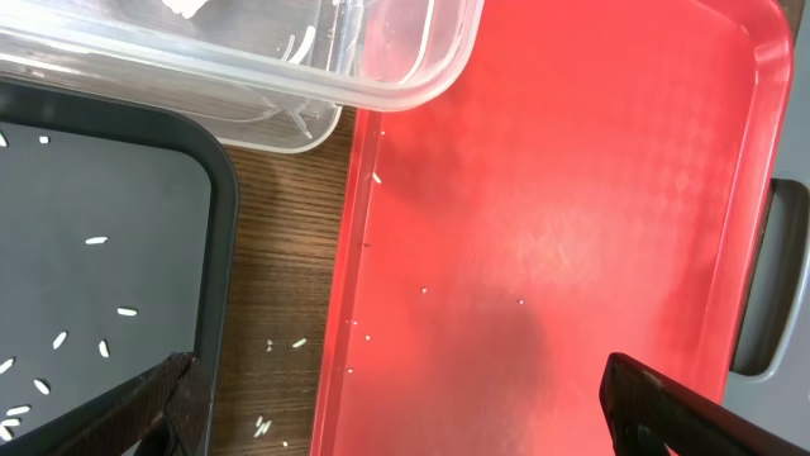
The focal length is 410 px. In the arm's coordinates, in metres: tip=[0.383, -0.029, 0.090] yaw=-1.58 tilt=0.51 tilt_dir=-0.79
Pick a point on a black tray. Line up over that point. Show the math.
Black tray: at (124, 177)
Where the gripper would land: (321, 280)
Error right in the image ≈ -0.074 m
Error up in the image ≈ 0.045 m
Image right, in the arm's axes = (cos(yaw), sin(yaw)) = (cos(-1.58), sin(-1.58)) = (-0.009, -1.000)
Image up, in the arm's axes = (-sin(yaw), cos(yaw)) = (1.000, -0.009)
Move = error right × image right + error up × image up = -0.074 × (-0.009, -1.000) + 0.045 × (1.000, -0.009) = (0.046, 0.074) m
New position = tip + move = (0.383, -0.029) + (0.046, 0.074) = (0.429, 0.045) m
Length of the move = √(0.046² + 0.074²) = 0.087 m
Lined up before moving (within 0.02 m)? 0.087 ≥ 0.02, so no
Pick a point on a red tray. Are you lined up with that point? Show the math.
Red tray: at (554, 194)
Where the gripper would land: (321, 280)
Error right in the image ≈ 0.131 m
Error up in the image ≈ 0.040 m
Image right, in the arm's axes = (cos(yaw), sin(yaw)) = (cos(-1.58), sin(-1.58)) = (-0.009, -1.000)
Image up, in the arm's axes = (-sin(yaw), cos(yaw)) = (1.000, -0.009)
Move = error right × image right + error up × image up = 0.131 × (-0.009, -1.000) + 0.040 × (1.000, -0.009) = (0.039, -0.131) m
New position = tip + move = (0.383, -0.029) + (0.039, -0.131) = (0.422, -0.160) m
Length of the move = √(0.039² + (-0.131)²) = 0.137 m
Lined up (within 0.02 m)? 0.137 ≥ 0.02, so no
